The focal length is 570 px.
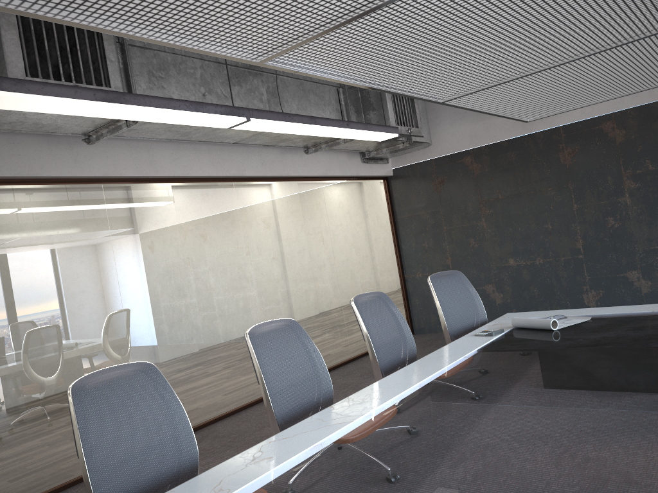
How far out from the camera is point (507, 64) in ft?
9.94

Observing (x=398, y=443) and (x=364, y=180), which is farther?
(x=364, y=180)

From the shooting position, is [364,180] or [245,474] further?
[364,180]

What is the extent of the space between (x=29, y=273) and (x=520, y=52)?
3828 millimetres

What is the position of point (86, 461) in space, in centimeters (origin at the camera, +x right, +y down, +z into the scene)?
(-89, 79, 208)

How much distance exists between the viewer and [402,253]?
8.68 metres

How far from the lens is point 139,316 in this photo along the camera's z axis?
201 inches

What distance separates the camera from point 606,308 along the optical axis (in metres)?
4.10

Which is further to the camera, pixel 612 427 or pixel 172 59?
pixel 172 59

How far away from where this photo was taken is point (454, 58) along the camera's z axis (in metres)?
2.76

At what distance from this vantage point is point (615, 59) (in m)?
3.31

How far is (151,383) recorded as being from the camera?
7.94 ft

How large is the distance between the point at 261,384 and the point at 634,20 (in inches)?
97.3

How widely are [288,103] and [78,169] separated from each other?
198cm

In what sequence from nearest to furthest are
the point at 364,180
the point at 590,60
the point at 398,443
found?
1. the point at 398,443
2. the point at 590,60
3. the point at 364,180

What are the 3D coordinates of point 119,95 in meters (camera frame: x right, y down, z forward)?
(-1.14, -0.83, 3.11)

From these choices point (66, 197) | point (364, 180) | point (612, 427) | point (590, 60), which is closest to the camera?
point (612, 427)

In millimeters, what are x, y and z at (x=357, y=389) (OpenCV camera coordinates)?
(300, 1498, 5972)

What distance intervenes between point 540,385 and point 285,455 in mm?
1177

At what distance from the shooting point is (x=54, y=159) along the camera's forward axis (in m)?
4.58

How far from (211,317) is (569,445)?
437cm

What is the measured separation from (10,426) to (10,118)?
222cm

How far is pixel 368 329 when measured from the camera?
11.8ft
